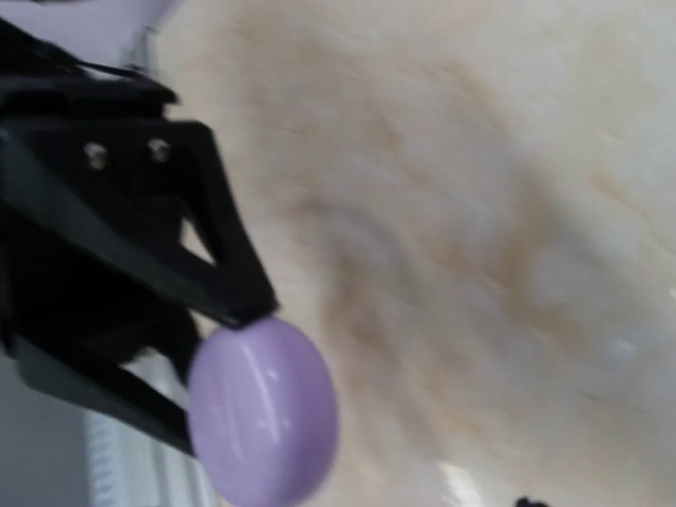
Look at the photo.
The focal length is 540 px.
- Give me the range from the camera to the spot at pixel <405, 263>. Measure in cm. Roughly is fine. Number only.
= 25
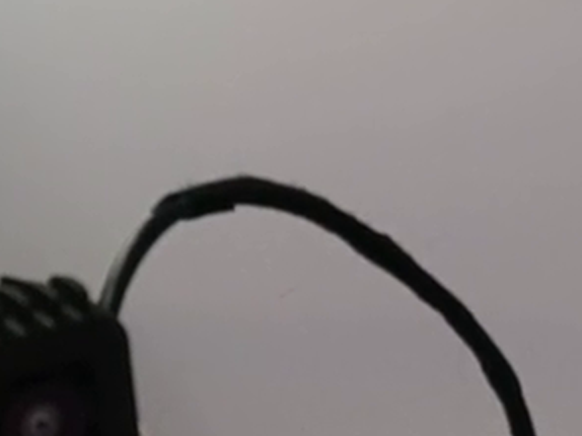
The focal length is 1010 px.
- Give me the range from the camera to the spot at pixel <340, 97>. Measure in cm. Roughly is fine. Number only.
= 68
